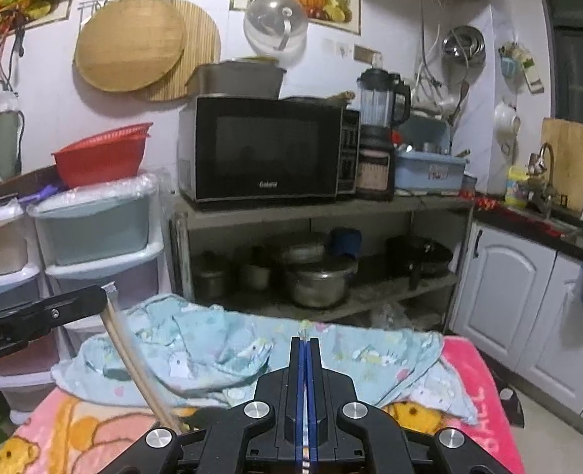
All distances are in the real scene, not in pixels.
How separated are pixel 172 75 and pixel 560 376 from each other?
1.84 m

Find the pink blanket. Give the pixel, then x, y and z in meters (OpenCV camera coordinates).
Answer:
[69,450], at (-0.340, 0.302, 0.289)

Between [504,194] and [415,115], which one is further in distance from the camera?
[504,194]

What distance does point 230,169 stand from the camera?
73.3 centimetres

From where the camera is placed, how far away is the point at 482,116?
4.341ft

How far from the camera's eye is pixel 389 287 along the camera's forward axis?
3.789ft

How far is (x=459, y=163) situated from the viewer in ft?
3.75

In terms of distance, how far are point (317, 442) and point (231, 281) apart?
103.0 cm

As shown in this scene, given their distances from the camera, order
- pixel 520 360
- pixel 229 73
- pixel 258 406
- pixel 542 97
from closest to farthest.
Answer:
1. pixel 258 406
2. pixel 229 73
3. pixel 520 360
4. pixel 542 97

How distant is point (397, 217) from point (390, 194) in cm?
56.6

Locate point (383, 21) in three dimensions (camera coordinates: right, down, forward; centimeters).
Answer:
(41.7, -104.2, 117.4)

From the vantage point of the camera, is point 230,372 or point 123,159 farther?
point 123,159

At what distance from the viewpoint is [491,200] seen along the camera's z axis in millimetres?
1153

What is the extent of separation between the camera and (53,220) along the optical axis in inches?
23.29

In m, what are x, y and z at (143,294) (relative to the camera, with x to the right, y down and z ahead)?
(-0.407, 0.148, 0.773)

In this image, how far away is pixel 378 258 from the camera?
1424 millimetres

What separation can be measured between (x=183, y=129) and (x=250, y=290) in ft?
1.93

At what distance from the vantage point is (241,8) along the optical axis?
3.034 feet
